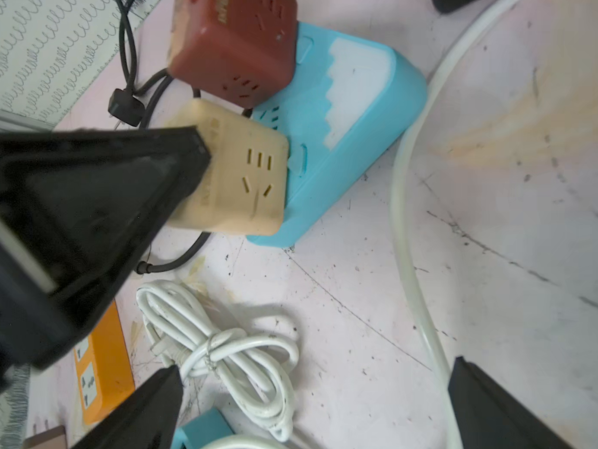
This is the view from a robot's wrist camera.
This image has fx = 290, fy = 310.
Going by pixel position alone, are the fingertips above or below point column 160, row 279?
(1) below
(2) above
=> 1
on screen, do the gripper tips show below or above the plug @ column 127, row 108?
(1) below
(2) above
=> 1
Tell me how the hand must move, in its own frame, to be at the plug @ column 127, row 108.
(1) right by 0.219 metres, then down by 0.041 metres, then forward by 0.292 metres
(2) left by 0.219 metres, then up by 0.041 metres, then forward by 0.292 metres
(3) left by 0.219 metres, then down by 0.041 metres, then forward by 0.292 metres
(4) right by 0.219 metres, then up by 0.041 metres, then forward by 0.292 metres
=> 2
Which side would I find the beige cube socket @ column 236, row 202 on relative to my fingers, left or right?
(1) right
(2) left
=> 2
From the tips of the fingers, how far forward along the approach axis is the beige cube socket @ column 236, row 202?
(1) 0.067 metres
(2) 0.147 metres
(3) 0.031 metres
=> 1
